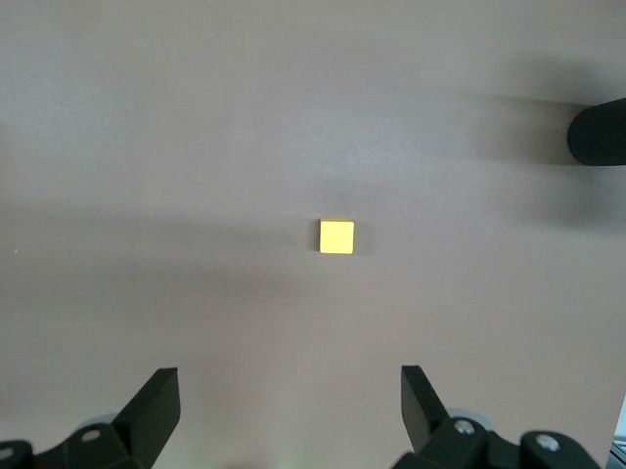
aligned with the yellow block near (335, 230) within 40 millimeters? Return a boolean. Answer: False
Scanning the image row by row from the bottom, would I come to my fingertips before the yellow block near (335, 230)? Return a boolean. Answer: True.
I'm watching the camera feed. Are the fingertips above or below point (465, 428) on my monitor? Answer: The fingertips appear above point (465, 428) in the picture.
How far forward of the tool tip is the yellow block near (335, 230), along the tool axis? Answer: Close to 0.423 meters.
